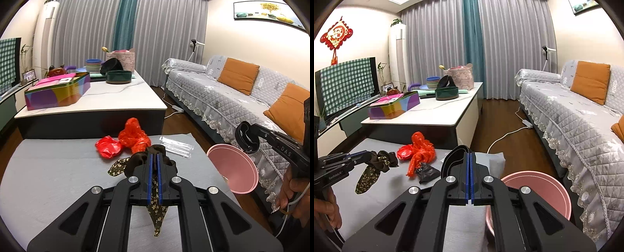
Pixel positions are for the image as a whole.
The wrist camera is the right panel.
How much further away from here is the pink bin at (542,191) than the brown scrunchie at (380,161)?
=> ~12.8 centimetres
Find the distance between the spot at pixel (509,68) and the camera.
=> ~185.5 centimetres
quick q: the spot at pixel (479,99) farther from cam than the spot at pixel (395,196)? Yes or no?
=> yes
How far apart are the spot at pixel (379,51) and the brown scrunchie at (380,161) in real space, point to point?
=> ~232.4 centimetres
Which of the two, the spot at pixel (394,148) or the spot at pixel (488,89), is further from the camera?
=> the spot at pixel (488,89)
distance camera the spot at pixel (507,69)
=> ~187.3 centimetres
